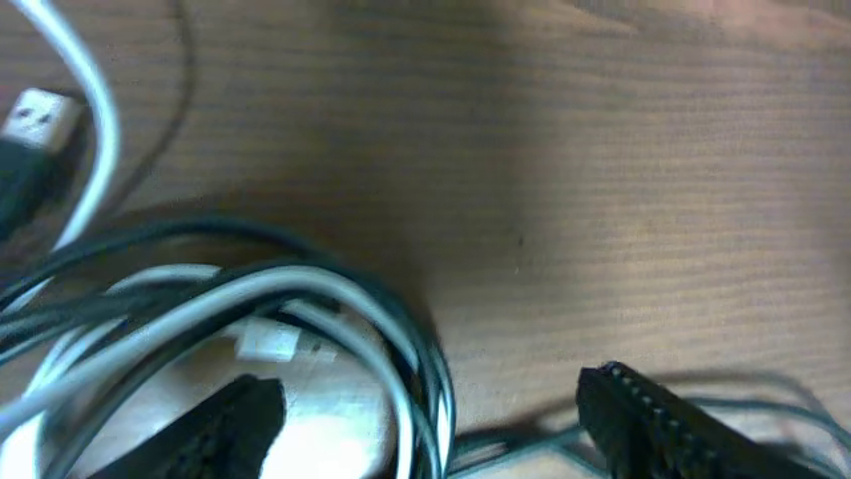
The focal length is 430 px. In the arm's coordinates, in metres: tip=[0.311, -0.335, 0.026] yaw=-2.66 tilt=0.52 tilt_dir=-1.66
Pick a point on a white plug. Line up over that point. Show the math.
White plug: pixel (45, 113)
Going straight down, the gripper lands at: (396, 358)
Error right in the image ≈ -0.085 m
Error up in the image ≈ 0.062 m
Image right, in the arm's axes = (cos(yaw), sin(yaw)) = (cos(-2.66), sin(-2.66)) = (-0.886, -0.463)
Image up, in the arm's axes = (-sin(yaw), cos(yaw)) = (0.463, -0.886)
Move = error right × image right + error up × image up = -0.085 × (-0.886, -0.463) + 0.062 × (0.463, -0.886) = (0.104, -0.016) m
Target = tip + move = (0.311, -0.335) + (0.104, -0.016) = (0.415, -0.351) m
Length of the move = √(0.104² + (-0.016)²) = 0.105 m
Lined up before the move (within 0.02 m)? 0.105 ≥ 0.02, so no
